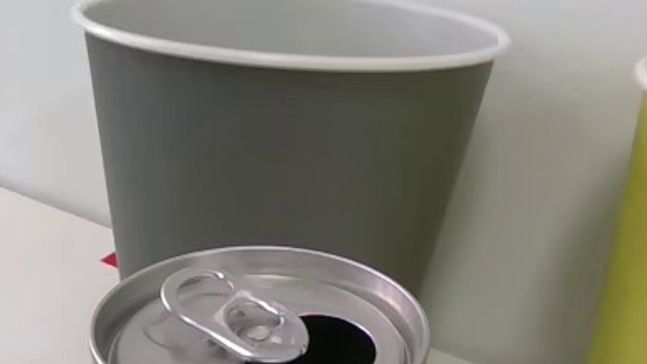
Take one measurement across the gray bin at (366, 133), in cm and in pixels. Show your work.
True size ≈ 16.8 cm
Edges: (99, 126), (464, 149)
Apparent size = √((464 - 99)² + (149 - 126)²) = 366 px
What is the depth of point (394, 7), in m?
0.378
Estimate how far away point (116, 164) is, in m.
0.304
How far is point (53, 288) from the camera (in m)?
0.511
